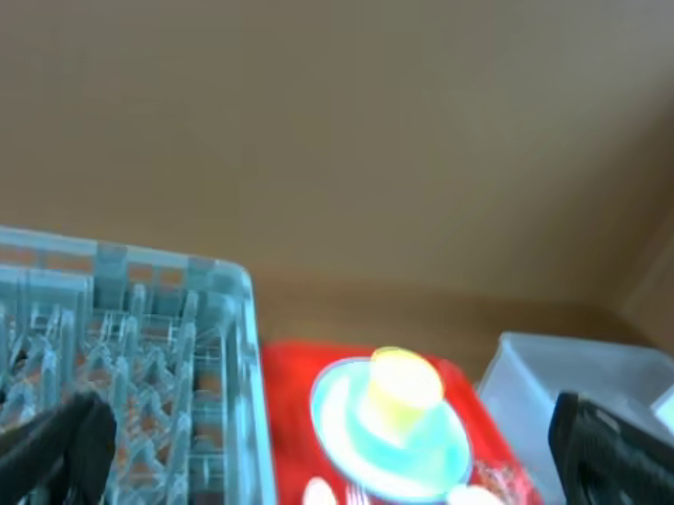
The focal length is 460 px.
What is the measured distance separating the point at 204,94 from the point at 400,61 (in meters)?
0.266

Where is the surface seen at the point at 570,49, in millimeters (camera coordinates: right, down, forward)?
(346, -300, 674)

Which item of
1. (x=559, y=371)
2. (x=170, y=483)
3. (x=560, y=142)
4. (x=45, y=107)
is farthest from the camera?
(x=560, y=142)

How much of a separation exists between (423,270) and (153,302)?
479 mm

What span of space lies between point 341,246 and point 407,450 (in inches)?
14.91

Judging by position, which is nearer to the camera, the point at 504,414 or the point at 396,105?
the point at 504,414

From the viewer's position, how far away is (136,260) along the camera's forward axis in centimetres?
48.5

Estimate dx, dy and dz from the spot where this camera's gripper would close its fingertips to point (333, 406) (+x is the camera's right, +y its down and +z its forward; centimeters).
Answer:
(-0.2, 13.5, 40.5)

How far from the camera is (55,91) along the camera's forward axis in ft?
1.766

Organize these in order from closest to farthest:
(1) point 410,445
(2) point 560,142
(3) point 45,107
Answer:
(1) point 410,445
(3) point 45,107
(2) point 560,142

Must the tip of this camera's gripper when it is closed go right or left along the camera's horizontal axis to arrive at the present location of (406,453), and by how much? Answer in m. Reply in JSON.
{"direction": "right", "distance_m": 0.070}

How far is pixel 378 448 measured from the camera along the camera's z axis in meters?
0.444

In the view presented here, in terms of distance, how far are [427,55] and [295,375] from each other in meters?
0.460

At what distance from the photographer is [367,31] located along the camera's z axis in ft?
1.936

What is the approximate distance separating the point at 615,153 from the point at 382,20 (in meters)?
0.493

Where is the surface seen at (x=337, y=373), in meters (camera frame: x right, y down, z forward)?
(0.001, 0.144, 0.541)

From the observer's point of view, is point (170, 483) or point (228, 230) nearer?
point (170, 483)

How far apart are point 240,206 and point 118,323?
0.245 m

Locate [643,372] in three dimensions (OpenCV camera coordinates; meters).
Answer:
(0.453, 0.177, 0.671)

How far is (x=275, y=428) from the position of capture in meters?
0.469

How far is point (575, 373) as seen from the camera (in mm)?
635

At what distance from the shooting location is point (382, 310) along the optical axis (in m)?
0.742

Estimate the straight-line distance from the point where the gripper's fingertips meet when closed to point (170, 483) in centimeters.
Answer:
34.2

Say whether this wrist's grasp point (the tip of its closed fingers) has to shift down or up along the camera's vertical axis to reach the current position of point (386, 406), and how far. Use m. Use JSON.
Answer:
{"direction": "down", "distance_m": 0.115}

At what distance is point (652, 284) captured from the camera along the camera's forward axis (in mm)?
969

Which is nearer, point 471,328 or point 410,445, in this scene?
point 410,445

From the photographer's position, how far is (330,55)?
1.950ft
